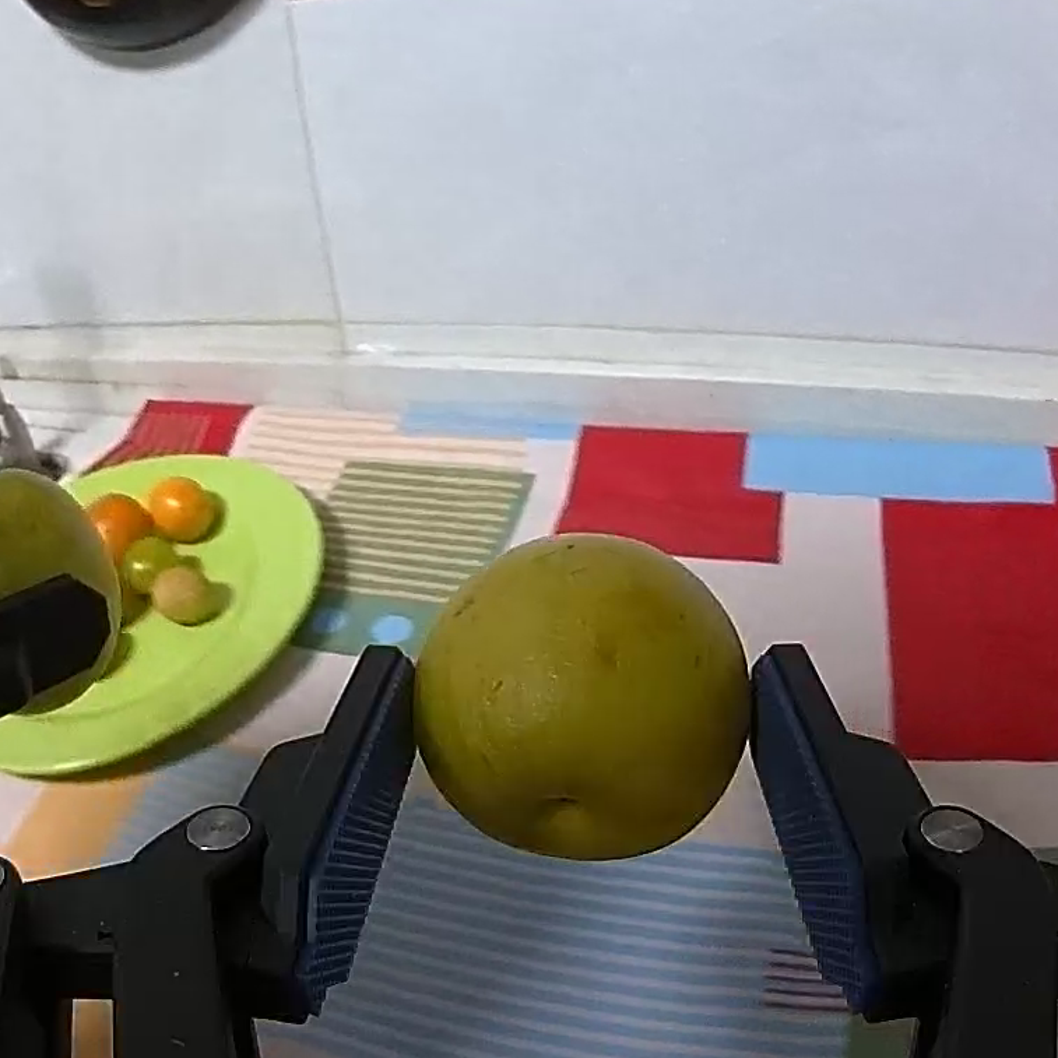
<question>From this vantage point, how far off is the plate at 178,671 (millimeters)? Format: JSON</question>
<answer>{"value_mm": 323}</answer>
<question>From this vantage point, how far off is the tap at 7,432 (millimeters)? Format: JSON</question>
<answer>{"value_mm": 466}</answer>
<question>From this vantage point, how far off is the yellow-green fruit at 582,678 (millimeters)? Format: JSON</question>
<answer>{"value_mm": 101}</answer>
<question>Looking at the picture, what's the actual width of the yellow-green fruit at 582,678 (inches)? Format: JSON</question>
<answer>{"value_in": 1.7}</answer>
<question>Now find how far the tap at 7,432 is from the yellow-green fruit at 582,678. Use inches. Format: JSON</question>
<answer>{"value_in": 20.5}</answer>
